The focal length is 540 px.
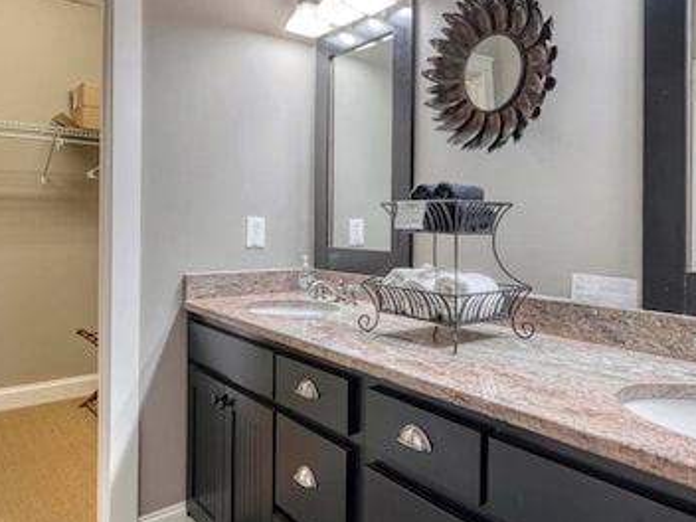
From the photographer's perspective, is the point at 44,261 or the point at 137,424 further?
the point at 44,261

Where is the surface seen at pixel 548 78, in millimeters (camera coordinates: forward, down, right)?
(1406, -505, 556)

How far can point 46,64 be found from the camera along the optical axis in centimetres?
370

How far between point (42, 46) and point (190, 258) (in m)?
2.40

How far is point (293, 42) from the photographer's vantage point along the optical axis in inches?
92.5

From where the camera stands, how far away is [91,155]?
3.88m

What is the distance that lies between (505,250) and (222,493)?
3.97ft

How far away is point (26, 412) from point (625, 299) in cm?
361

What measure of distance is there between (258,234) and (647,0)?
1639mm

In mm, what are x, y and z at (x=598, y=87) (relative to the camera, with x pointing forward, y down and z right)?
(1294, -446, 646)

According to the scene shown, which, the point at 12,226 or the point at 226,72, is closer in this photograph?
the point at 226,72

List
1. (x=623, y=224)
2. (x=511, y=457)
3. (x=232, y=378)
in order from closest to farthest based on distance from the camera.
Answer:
1. (x=511, y=457)
2. (x=623, y=224)
3. (x=232, y=378)

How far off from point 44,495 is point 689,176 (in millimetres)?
2776

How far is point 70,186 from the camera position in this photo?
150 inches

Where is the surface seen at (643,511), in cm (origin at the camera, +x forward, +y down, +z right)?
(68, 33, 39)

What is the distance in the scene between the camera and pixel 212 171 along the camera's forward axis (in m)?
2.20

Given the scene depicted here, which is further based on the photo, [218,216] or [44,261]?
[44,261]

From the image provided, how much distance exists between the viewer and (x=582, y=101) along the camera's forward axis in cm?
134

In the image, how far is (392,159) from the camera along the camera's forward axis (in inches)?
79.0

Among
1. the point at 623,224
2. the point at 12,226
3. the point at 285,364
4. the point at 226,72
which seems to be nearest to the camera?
the point at 623,224

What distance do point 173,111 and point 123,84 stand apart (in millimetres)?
182

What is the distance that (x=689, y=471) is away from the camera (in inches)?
24.4

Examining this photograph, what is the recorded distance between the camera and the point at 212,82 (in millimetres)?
2173
